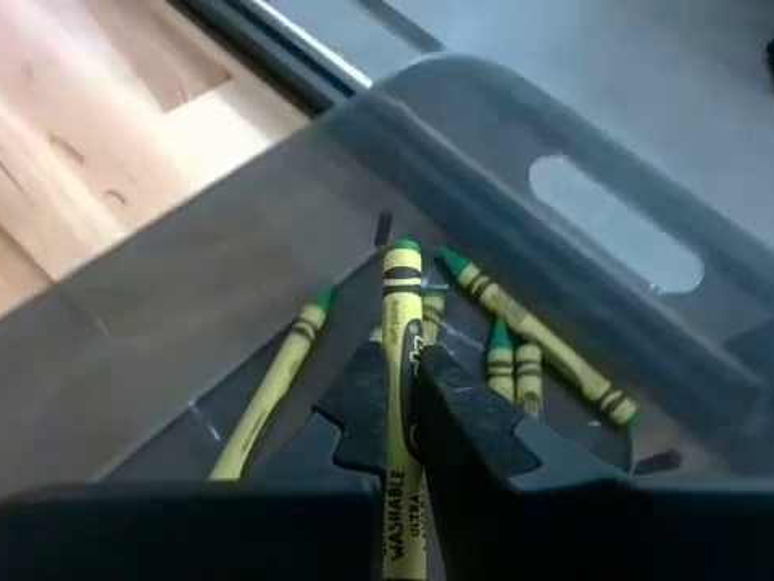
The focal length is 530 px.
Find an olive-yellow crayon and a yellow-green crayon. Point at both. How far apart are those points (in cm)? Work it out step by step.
Olive-yellow crayon: pixel (618, 405), depth ≈ 18.4 cm
Yellow-green crayon: pixel (278, 380), depth ≈ 17.8 cm
Offset in the image plane ≈ 11.9 cm
Depth offset = 18.4 - 17.8 = 0.6 cm
Total distance = √(offset in the image plane² + depth offset²) = √(11.9² + 0.6²) = 11.9 cm
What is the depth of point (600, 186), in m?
0.149
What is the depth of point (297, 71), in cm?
24.0
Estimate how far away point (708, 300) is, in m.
0.143
